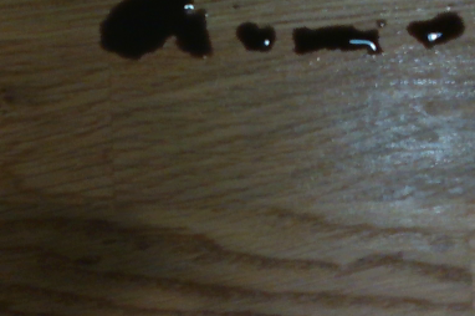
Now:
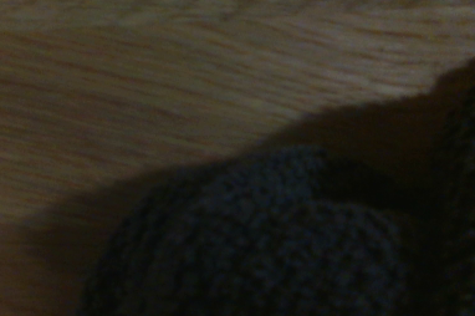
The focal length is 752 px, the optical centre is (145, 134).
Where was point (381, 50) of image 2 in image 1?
out of view
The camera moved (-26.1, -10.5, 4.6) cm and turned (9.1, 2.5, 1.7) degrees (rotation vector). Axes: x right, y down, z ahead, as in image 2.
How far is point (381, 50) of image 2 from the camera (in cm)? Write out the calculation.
Match in image 1: out of view, so can't triangulate
Depth ≈ 19.7 cm
